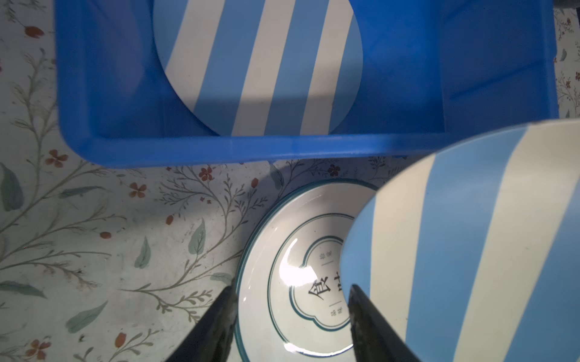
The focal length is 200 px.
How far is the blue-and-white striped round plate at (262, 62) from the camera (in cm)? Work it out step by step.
Real size ≈ 19.7 cm
Opposite edges: (163, 67), (362, 67)
Size in pixels = 362 − 163 = 199 px
Distance = focal length × real size ÷ size in pixels = 200 × 19.7 ÷ 199 = 19.8 cm
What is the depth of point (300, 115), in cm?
20.8
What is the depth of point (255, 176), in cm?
20.8
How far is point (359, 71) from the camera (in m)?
0.226
